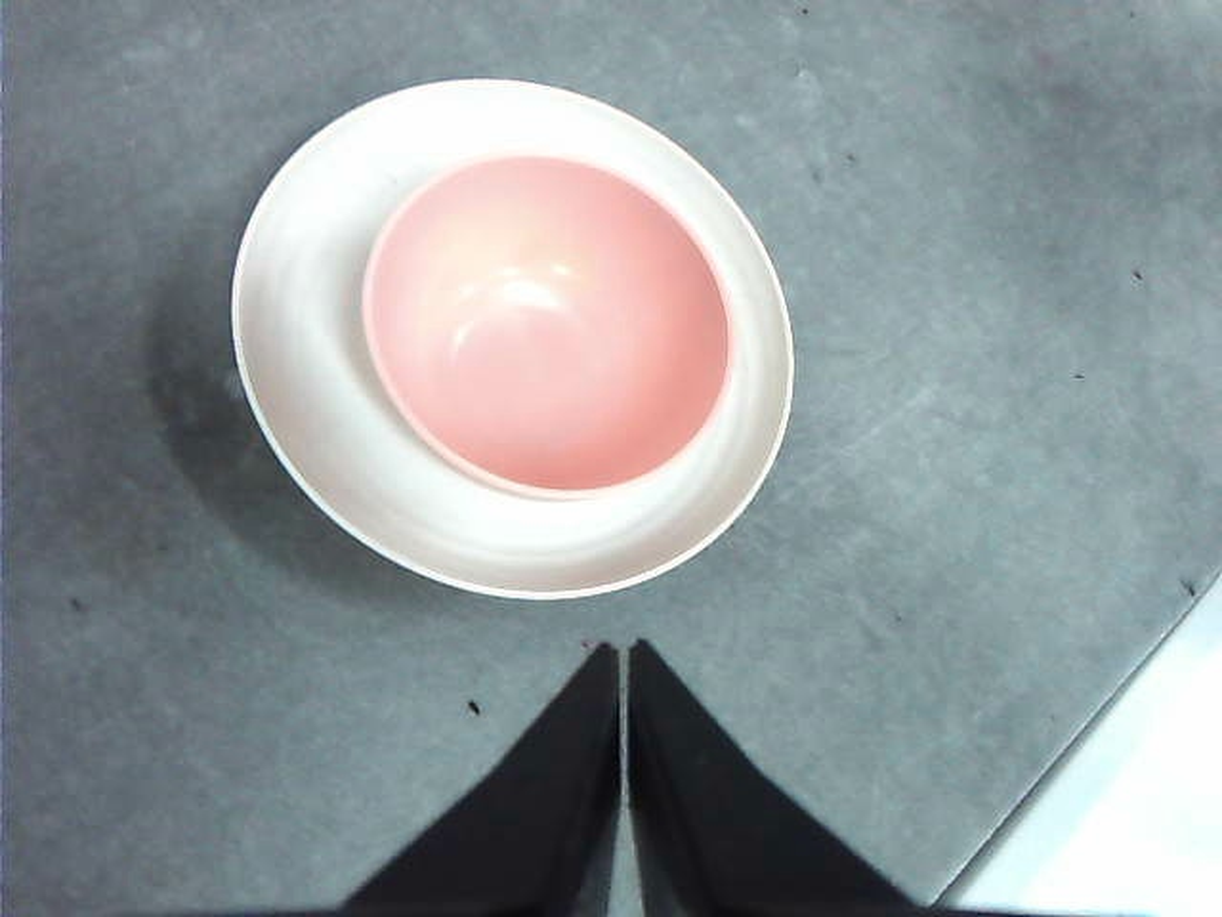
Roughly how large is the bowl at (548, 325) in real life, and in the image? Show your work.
Physical size ≈ 12.4 cm
Opposite edges: (365, 326), (728, 326)
Apparent size = 728 − 365 = 363 px
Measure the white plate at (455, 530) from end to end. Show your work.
Physical size ≈ 19.8 cm
Opposite edges: (235, 339), (789, 339)
Apparent size = 789 − 235 = 554 px
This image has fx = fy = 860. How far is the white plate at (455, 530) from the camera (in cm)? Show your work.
Depth = focal length × physical size ÷ apparent size = 860 × 19.8 ÷ 554 = 30.7 cm
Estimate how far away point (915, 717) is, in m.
0.334
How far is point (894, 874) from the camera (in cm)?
31.2
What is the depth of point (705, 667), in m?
0.317
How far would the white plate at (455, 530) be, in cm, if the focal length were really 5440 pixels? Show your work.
Depth = focal length × physical size ÷ apparent size = 5440 × 19.8 ÷ 554 = 194.4 cm
